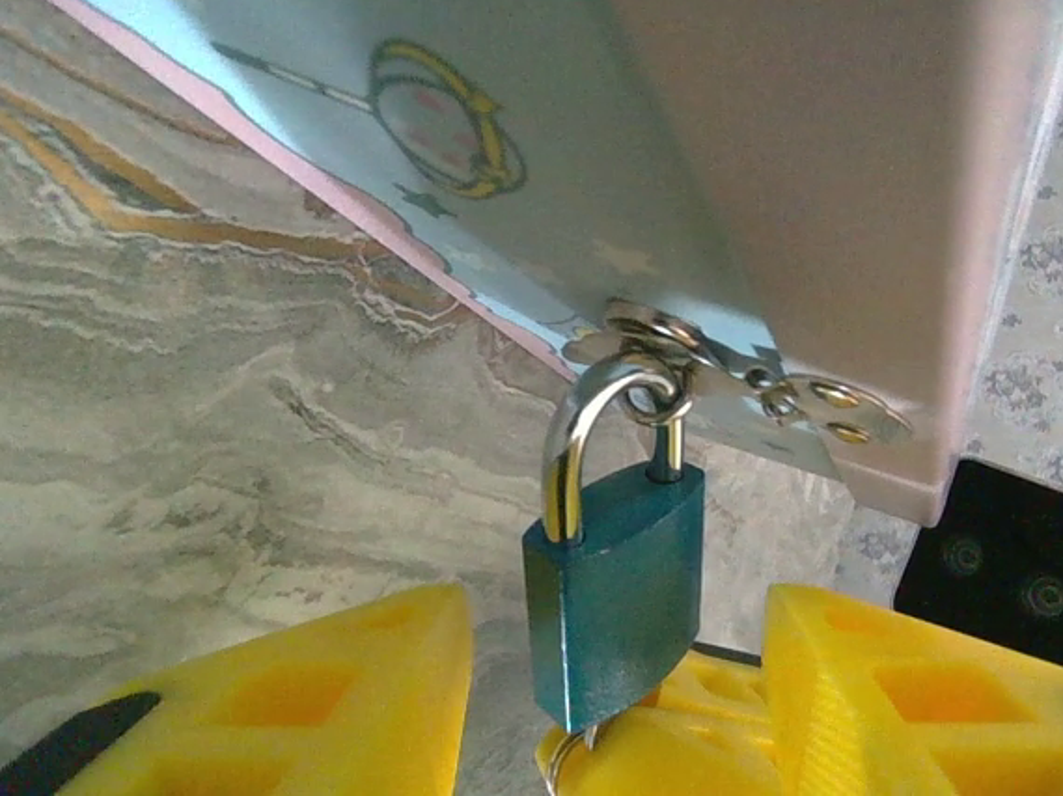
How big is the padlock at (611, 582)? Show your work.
Real span ~ 4.5 cm
Edges: (607, 717), (618, 356)
Span in the image = sqrt((618 - 607)**2 + (717 - 356)**2) = 361 px
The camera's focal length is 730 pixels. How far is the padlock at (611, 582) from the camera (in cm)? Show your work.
Distance = focal length * real span / span in the image = 730 * 4.5 / 361 = 9.1 cm
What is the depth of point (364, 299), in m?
0.101
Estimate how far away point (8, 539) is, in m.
0.070
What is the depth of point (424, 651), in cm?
7.3
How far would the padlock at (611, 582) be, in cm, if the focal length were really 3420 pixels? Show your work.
Distance = focal length * real span / span in the image = 3420 * 4.5 / 361 = 42.6 cm
